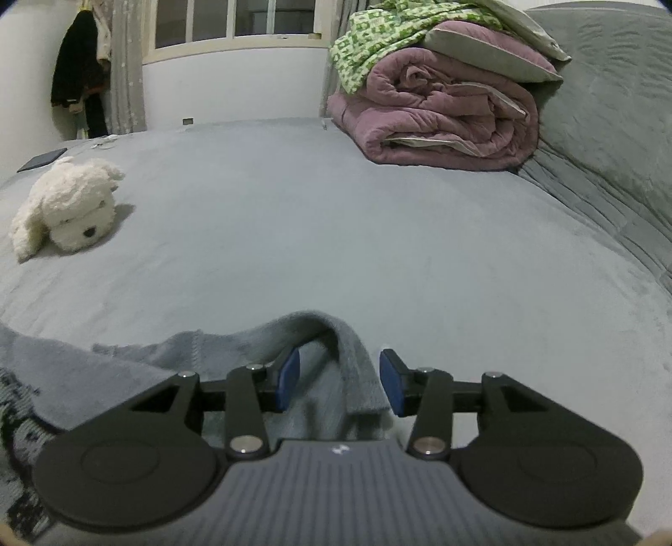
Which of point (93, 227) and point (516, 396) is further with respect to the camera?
point (93, 227)

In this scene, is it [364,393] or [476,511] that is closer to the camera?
[476,511]

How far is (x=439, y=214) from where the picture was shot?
46.2cm

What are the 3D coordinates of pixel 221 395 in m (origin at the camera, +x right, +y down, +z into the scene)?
(-0.035, 0.035, 0.084)

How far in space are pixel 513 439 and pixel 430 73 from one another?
30.73 inches

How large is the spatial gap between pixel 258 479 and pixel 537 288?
14.73 inches

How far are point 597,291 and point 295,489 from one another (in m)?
0.45

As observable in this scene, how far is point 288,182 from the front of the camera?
0.53 metres

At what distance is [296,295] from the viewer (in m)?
0.29

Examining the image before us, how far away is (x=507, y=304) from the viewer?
0.976 ft

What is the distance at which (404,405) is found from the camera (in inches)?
3.50

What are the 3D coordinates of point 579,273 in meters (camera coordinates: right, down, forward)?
(0.342, -0.007, 0.347)

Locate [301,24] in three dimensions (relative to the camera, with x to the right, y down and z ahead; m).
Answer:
(-0.272, -1.854, 1.712)

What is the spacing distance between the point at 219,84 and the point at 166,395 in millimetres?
2357

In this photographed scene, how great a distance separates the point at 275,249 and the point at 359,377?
23.3cm

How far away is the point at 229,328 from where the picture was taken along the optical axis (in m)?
0.25

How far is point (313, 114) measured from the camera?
1.99 meters

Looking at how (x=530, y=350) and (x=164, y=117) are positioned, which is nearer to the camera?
(x=530, y=350)

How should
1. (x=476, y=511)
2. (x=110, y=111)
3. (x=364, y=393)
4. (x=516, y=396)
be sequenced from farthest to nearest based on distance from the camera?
1. (x=110, y=111)
2. (x=364, y=393)
3. (x=516, y=396)
4. (x=476, y=511)

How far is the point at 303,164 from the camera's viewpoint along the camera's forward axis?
24.62 inches

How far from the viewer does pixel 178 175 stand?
560 millimetres

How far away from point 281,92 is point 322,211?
1.92 meters

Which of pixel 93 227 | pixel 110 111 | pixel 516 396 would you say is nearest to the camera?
pixel 516 396
